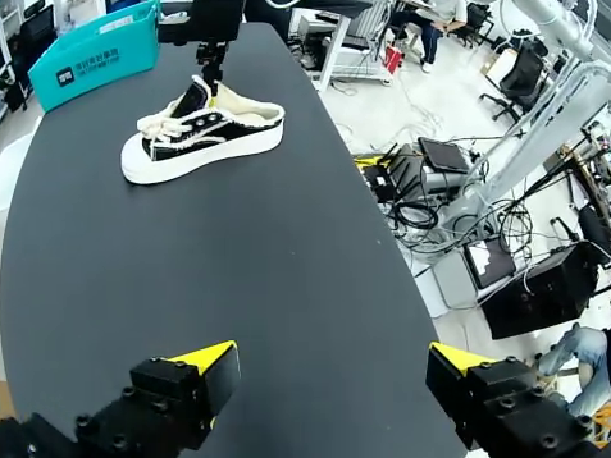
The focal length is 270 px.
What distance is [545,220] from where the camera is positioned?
170.8 cm

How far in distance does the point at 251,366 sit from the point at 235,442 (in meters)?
0.098

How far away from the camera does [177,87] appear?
470mm

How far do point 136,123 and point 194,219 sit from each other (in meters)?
0.264

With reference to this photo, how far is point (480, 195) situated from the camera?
0.964m

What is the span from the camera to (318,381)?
10.94 inches

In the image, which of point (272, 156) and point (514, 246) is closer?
point (272, 156)

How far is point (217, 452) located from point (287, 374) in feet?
0.443

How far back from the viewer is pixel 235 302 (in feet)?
1.004

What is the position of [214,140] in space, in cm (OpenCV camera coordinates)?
(-12.9, -12.6, 35.2)

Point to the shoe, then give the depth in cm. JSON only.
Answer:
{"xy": [205, 131], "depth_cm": 32.8}

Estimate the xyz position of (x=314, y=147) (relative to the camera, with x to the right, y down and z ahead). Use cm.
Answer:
(1.3, -13.6, 43.8)

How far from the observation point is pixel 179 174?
1.193 feet

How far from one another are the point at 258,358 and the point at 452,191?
4.214 feet

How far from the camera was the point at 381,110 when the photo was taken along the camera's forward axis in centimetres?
177.8

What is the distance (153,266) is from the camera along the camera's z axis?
12.12 inches

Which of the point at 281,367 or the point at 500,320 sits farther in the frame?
the point at 500,320

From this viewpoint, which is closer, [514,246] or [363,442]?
[363,442]
